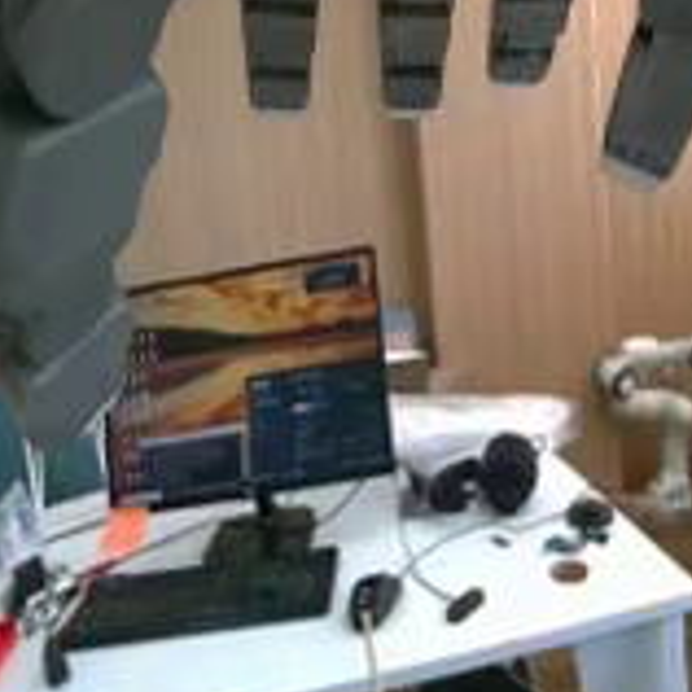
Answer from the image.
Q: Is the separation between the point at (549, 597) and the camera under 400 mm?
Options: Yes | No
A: No
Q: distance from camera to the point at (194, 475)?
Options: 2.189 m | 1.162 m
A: 1.162 m
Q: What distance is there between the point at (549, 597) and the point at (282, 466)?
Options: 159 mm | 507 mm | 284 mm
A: 507 mm
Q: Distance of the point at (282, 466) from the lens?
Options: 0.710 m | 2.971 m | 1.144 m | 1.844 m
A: 1.144 m
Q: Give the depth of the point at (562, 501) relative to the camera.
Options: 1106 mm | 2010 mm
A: 1106 mm
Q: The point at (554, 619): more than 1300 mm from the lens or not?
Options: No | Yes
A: No
